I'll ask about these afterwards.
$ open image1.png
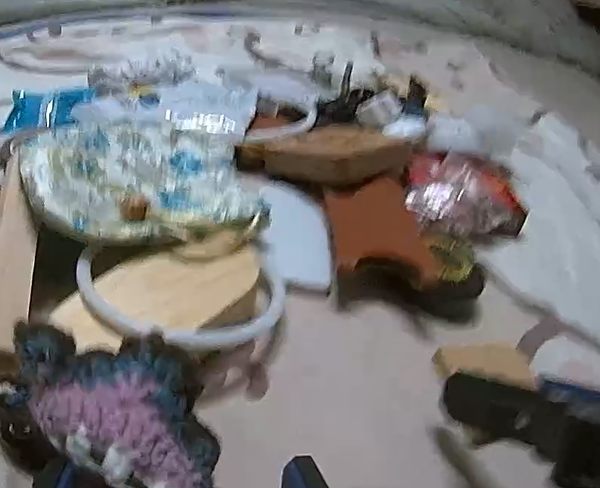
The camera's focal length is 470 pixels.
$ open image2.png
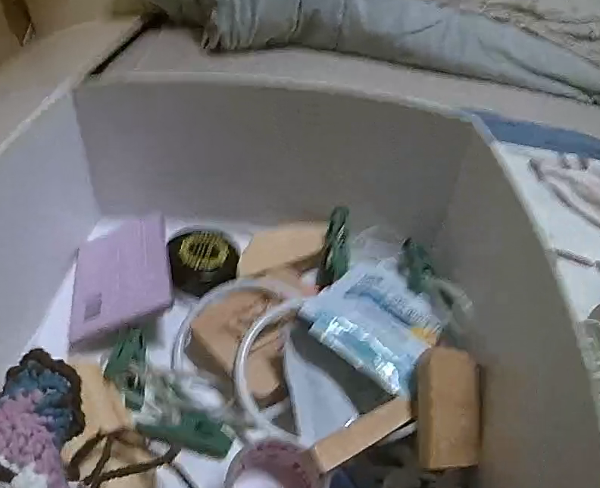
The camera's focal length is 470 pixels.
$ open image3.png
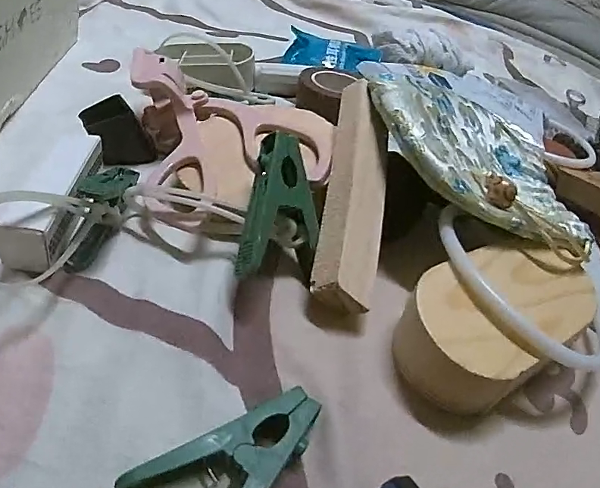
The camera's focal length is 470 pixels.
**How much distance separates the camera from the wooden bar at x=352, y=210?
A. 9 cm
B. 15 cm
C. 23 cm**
B

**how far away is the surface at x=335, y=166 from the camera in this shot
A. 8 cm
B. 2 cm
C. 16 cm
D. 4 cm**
C

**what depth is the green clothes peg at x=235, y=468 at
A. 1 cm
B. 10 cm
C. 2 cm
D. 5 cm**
B

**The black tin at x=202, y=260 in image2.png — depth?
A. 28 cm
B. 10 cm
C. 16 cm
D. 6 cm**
A

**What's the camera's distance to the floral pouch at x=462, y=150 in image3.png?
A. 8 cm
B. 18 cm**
B

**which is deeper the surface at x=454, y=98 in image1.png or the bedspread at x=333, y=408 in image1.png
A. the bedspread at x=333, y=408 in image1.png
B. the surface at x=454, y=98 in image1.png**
B

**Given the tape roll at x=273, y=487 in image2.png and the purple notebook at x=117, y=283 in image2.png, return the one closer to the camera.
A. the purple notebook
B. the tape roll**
B

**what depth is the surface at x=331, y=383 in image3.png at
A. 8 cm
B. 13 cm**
B

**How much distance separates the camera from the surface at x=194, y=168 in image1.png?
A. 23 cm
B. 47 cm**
A

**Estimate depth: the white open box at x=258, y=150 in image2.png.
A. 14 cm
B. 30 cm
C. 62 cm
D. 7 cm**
B

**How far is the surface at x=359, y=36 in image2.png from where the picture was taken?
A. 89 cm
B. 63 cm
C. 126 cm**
B

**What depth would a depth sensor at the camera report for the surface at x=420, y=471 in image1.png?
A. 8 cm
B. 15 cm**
B

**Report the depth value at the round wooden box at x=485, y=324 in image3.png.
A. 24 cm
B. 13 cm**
B

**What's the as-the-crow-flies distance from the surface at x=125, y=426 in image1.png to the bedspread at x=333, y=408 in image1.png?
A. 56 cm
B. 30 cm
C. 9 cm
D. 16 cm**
C

